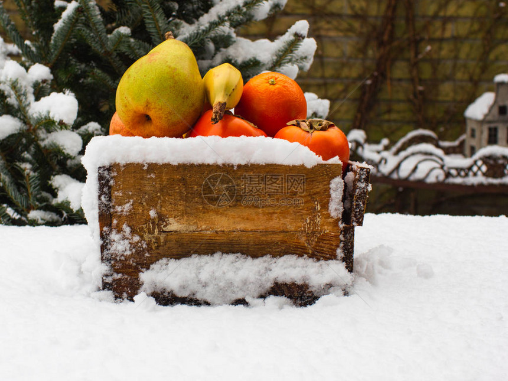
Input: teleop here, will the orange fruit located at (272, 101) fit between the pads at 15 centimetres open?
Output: Yep
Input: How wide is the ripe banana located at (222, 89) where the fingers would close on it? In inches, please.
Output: 1.6
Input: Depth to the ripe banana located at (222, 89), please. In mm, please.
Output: 618
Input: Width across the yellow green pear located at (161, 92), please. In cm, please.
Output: 9.1
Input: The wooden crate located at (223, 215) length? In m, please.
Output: 0.266
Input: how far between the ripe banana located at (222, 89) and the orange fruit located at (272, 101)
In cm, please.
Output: 6.7
